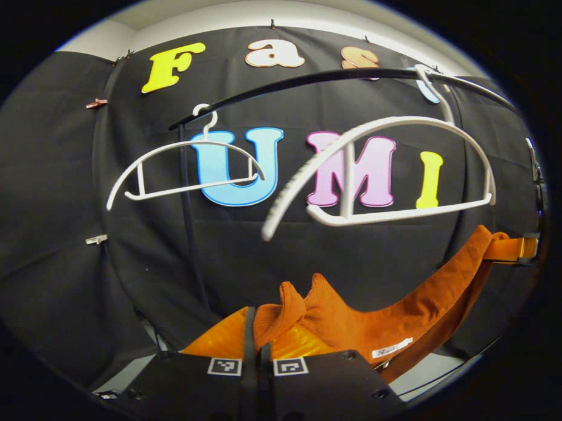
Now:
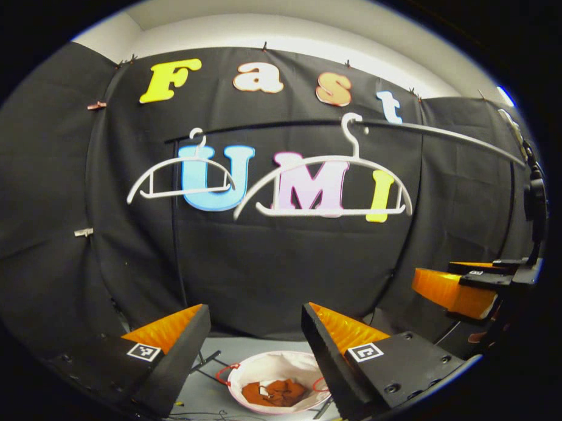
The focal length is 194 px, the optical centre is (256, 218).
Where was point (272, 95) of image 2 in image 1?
[294, 69]
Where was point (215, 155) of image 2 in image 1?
[236, 140]
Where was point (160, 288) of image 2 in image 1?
[185, 292]
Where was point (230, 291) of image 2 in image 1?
[264, 297]
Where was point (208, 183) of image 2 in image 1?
[230, 174]
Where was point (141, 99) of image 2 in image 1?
[143, 90]
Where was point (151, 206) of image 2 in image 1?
[166, 205]
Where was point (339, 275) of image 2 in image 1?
[386, 274]
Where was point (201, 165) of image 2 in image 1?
[219, 152]
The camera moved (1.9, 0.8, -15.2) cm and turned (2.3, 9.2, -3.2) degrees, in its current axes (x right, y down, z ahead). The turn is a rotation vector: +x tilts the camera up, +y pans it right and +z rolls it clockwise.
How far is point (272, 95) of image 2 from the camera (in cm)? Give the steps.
Same point in image 1: (294, 69)
Lens distortion: too large to triangulate
Depth by eye ≈ 76.7 cm
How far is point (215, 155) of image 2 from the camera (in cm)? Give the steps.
Same point in image 1: (236, 140)
Lens distortion: too large to triangulate
Depth by eye ≈ 80.6 cm
